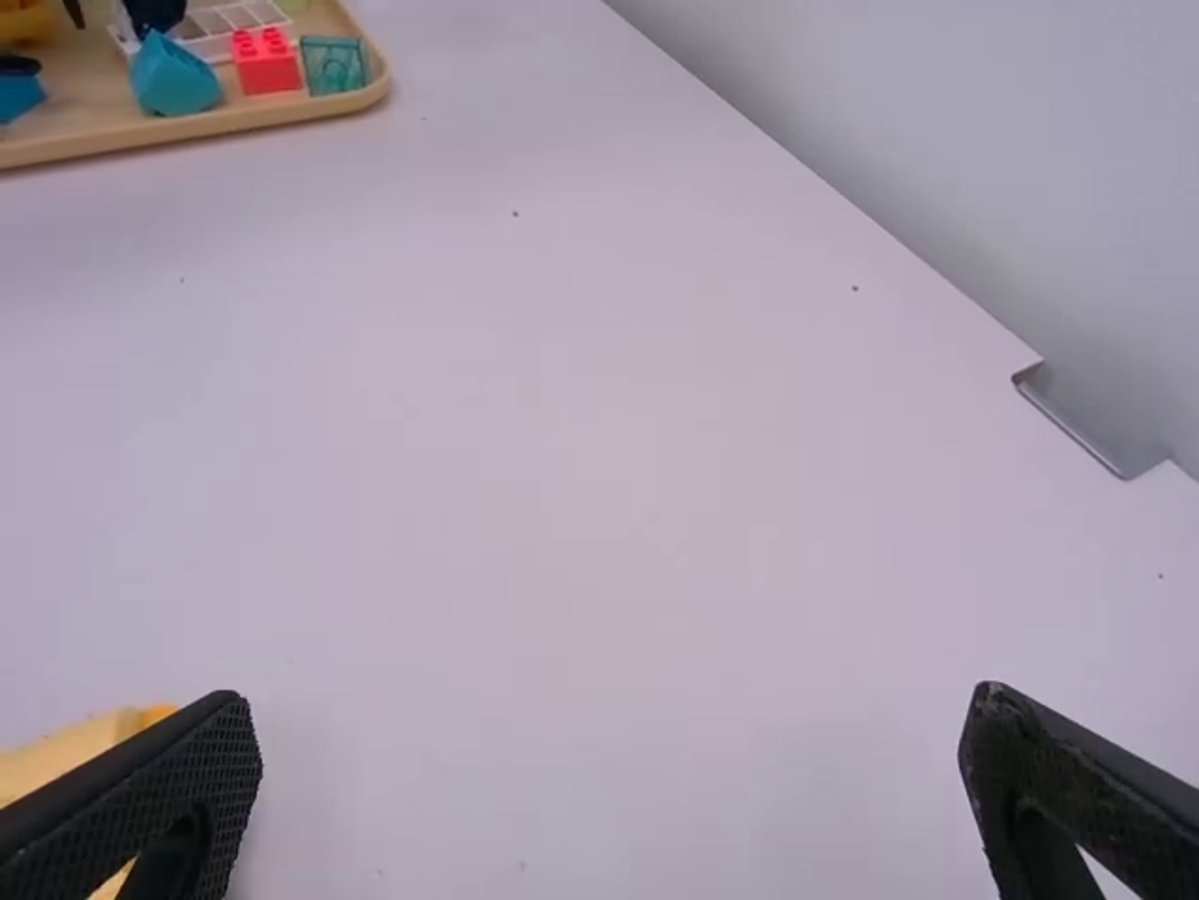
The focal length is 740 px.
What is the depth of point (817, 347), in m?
0.335
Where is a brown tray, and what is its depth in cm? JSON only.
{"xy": [88, 117], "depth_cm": 38.9}
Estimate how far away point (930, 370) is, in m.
0.333
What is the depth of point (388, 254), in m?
0.346
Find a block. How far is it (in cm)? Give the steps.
Pixel: (173, 83)
Edges: (152, 114), (192, 55)
Size in the image = √((192 − 152)² + (114 − 55)²) = 71 px
True size ≈ 3.9 cm
Depth = focal length × true size ÷ size in the image = 740 × 3.9 ÷ 71 = 40.6 cm
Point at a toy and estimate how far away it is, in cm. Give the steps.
Pixel: (334, 60)
Edges: (305, 67), (364, 58)
Size in the image = √((364 − 305)² + (67 − 58)²) = 60 px
True size ≈ 3.3 cm
Depth = focal length × true size ÷ size in the image = 740 × 3.3 ÷ 60 = 40.7 cm
